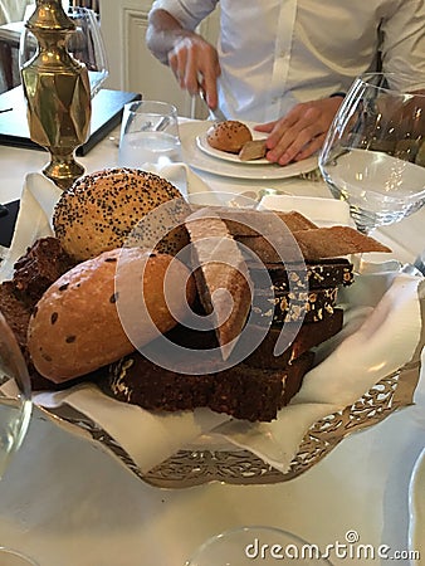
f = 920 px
Question: Any idea how wide the wine glass at (76, 45) is?
Answer: About 101 millimetres

Question: Which of these two is further from the camera: the crusty white bread roll at (104, 310), the white plate at (231, 167)?
Answer: The white plate

Question: I'm curious how wide the crusty white bread roll at (104, 310) is.
Answer: About 60 millimetres

